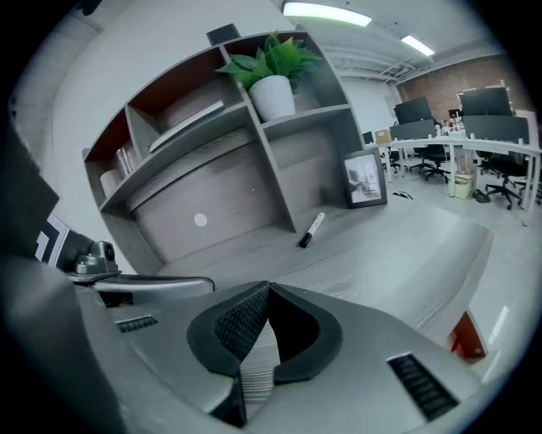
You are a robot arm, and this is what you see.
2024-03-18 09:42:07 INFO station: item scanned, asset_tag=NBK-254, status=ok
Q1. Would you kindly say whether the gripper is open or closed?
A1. It is open.

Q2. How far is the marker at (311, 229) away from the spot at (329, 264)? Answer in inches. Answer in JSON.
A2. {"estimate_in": 4.3}

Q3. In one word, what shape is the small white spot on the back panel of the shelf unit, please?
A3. Round

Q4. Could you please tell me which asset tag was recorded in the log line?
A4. The recorded asset tag is NBK-254.

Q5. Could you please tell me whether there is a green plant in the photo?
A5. Yes, there is.

